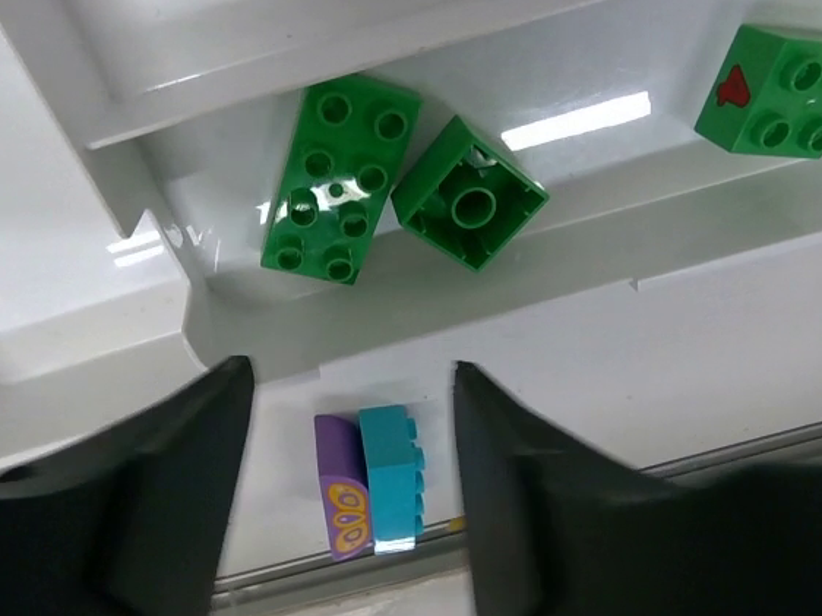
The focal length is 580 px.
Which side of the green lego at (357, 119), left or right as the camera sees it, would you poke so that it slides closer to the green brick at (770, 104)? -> Left
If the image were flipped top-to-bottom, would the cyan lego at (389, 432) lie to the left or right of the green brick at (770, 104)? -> Left
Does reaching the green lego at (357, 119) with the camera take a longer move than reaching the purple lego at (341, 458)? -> No
